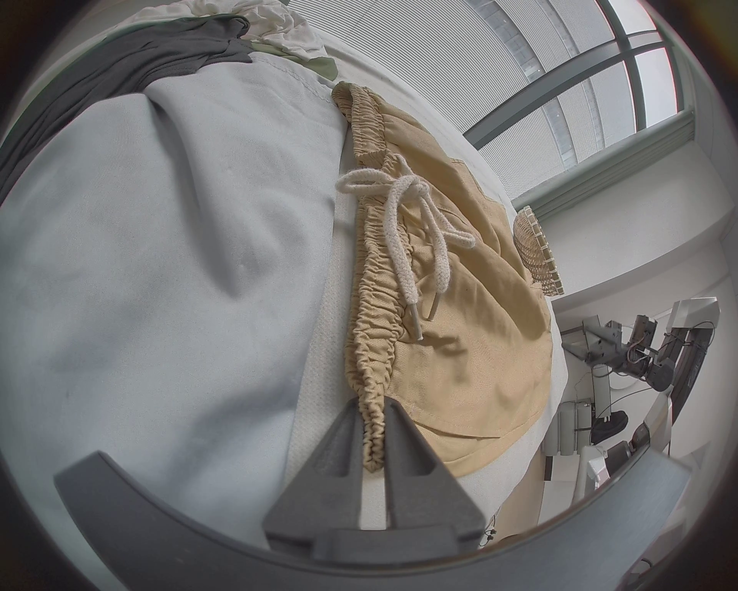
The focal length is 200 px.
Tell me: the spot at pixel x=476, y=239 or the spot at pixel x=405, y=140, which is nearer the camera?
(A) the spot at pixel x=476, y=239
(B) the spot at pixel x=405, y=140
(B)

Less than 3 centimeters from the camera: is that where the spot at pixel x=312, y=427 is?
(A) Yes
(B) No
(B)

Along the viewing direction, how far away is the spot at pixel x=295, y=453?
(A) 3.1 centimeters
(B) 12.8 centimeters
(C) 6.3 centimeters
(C)

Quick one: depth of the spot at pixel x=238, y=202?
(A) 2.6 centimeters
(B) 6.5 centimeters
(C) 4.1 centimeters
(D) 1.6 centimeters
(B)

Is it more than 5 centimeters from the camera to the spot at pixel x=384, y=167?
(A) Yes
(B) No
(A)

